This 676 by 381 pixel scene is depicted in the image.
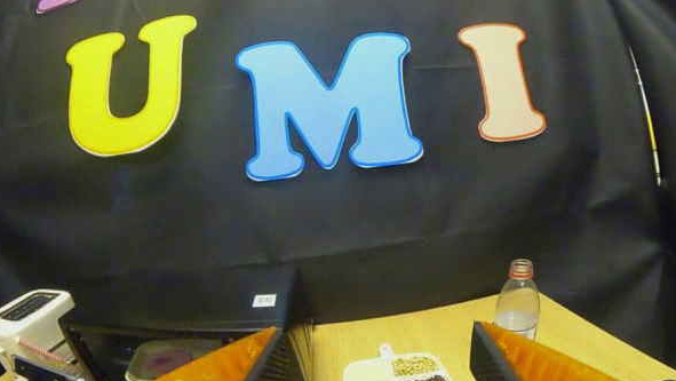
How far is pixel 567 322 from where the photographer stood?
543 mm

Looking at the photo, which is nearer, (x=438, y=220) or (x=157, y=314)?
(x=157, y=314)

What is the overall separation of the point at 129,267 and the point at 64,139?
1.109ft

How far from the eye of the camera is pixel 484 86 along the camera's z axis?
2.202 ft

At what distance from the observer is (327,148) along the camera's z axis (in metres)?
0.650

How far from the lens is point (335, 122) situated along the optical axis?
648 millimetres

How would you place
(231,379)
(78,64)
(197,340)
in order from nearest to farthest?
(231,379) → (197,340) → (78,64)

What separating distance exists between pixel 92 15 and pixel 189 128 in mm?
424

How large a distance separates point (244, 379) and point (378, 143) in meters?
0.585

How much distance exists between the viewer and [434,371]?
475mm

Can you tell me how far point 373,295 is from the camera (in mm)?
679

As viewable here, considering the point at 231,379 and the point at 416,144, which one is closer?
the point at 231,379

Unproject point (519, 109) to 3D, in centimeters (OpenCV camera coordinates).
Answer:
(37.6, -19.1, 67.9)

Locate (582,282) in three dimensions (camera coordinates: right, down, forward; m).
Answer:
(0.576, 0.256, 0.708)

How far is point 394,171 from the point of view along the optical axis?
2.183ft

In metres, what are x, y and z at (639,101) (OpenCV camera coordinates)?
(0.781, -0.261, 0.688)

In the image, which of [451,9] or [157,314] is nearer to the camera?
[157,314]

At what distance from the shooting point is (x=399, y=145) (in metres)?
0.659

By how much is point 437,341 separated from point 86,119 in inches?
32.75

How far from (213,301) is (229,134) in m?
0.341

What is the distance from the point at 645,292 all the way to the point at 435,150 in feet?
2.484

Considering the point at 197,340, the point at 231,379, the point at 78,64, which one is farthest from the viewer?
the point at 78,64

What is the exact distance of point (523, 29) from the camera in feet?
2.220
